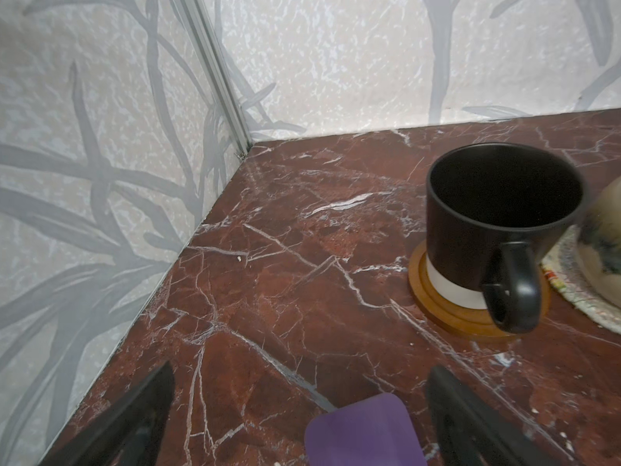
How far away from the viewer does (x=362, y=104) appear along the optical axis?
1.633 feet

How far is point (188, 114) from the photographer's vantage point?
45.7 cm

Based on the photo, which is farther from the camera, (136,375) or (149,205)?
(149,205)

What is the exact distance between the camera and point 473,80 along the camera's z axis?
0.435m

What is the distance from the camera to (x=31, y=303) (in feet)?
0.862

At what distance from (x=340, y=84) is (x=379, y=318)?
1.324ft

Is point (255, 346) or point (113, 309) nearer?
point (255, 346)

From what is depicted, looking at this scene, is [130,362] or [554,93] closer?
[130,362]

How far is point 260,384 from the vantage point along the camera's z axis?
23.1cm

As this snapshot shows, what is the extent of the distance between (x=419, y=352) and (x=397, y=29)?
435 mm

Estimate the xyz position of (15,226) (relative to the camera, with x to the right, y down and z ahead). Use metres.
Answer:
(-0.298, -0.007, 0.251)

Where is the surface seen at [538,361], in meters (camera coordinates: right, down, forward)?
(0.172, 0.091, 0.206)

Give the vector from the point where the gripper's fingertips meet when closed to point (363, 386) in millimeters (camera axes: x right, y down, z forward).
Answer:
(48, 66, 121)

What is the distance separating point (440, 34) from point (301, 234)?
35.9 centimetres

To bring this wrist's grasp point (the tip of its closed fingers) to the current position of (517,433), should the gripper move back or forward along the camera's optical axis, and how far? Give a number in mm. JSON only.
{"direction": "back", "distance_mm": 28}

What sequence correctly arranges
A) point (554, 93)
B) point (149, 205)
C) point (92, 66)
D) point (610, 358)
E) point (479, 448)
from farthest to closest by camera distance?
point (554, 93) > point (149, 205) > point (92, 66) > point (610, 358) > point (479, 448)

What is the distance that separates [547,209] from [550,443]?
144 mm

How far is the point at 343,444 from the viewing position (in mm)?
176

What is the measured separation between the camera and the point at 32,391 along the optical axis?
0.263m

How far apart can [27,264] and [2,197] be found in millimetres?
66

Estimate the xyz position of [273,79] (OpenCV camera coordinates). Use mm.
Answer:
(-72, -277, 501)

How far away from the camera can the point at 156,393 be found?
0.083 meters

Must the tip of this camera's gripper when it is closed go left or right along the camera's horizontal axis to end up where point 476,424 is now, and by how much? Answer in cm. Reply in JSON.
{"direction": "right", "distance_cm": 4.8}

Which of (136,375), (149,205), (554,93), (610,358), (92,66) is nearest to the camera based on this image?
(610,358)

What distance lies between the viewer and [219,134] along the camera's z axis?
541 millimetres

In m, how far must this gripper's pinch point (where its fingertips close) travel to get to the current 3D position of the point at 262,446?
0.151

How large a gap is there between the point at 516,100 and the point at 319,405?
20.36 inches
